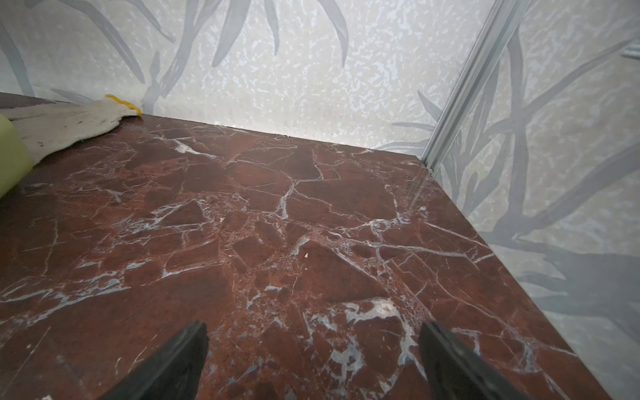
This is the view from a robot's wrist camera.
From the lens, point column 485, row 284 is about 0.249 meters away.
The photo places point column 389, row 30 at a depth of 0.395 meters.
Between point column 460, row 17 and point column 180, row 204, the object deeper in the scene is point column 460, row 17.
The camera's distance to point column 453, row 29 comes out to 0.398 meters.
Point column 204, row 26 has a depth from the camera of 0.379 meters.
From the viewpoint of this photo, point column 79, row 65 is 0.399 meters away.
